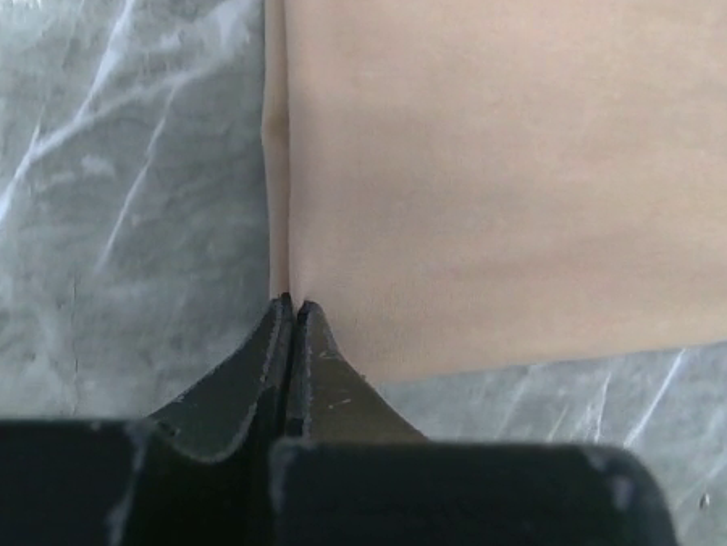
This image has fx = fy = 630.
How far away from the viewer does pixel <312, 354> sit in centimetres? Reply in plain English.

Estimated at 10.7 cm.

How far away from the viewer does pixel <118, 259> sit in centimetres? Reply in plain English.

Estimated at 18.1 cm.

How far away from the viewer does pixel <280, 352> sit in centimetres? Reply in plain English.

Estimated at 10.9 cm.

